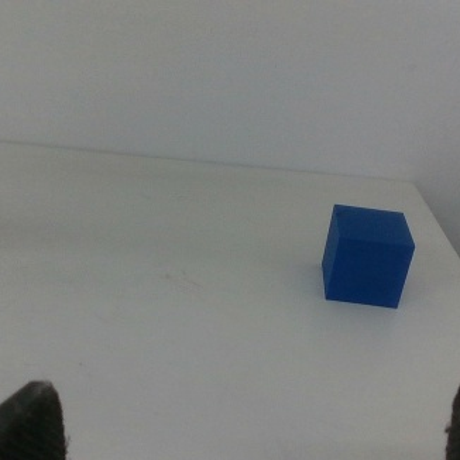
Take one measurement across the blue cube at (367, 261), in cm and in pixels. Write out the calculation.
Actual span: about 7.0 cm
Edges: (362, 304), (374, 209)
Span in the image = sqrt((374 - 362)^2 + (304 - 209)^2) = 96 px
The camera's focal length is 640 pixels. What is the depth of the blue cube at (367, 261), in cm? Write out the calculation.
Depth = focal length * actual span / span in the image = 640 * 7.0 / 96 = 46.7 cm
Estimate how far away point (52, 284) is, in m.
0.431
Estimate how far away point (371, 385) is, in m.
0.382
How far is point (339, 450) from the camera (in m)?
0.334
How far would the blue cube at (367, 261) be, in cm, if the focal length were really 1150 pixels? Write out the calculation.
Depth = focal length * actual span / span in the image = 1150 * 7.0 / 96 = 83.9 cm
